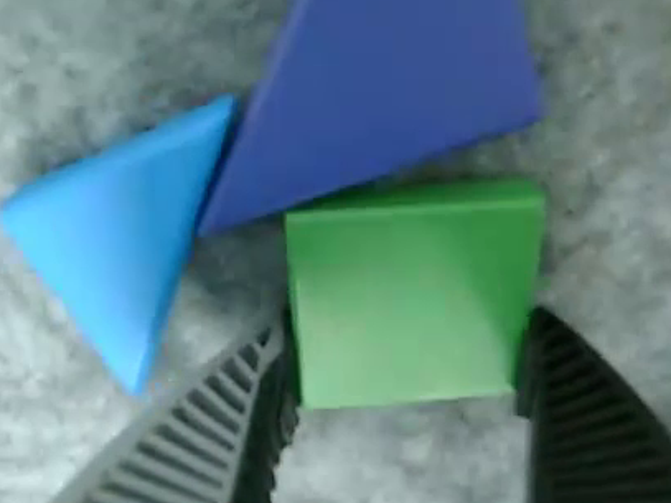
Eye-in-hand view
The distance between the lens and the point at <465, 167> is 10 centimeters.
The camera is separated from the point at <154, 66> by 10 centimeters.
The distance from the point at <465, 167> to the point at <38, 96> is 6 centimeters.
